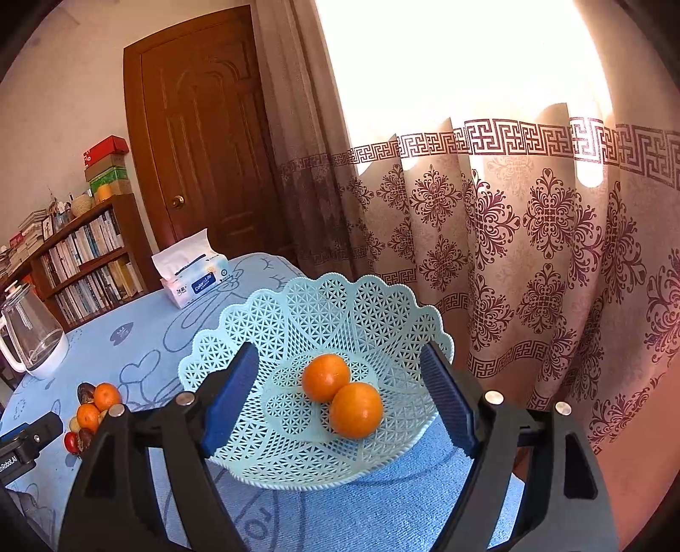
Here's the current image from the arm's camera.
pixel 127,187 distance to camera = 1.00 m
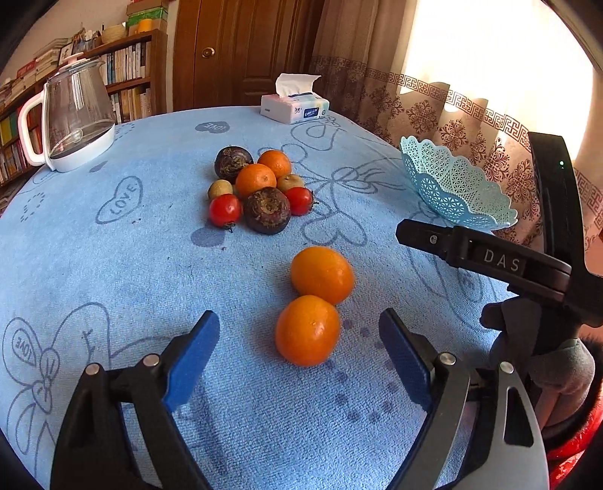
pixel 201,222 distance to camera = 0.19 m
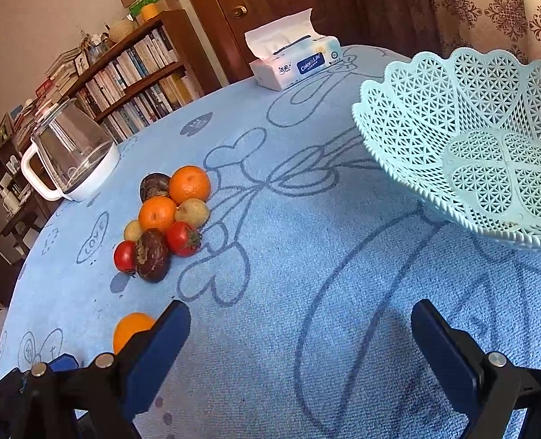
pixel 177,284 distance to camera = 0.19 m
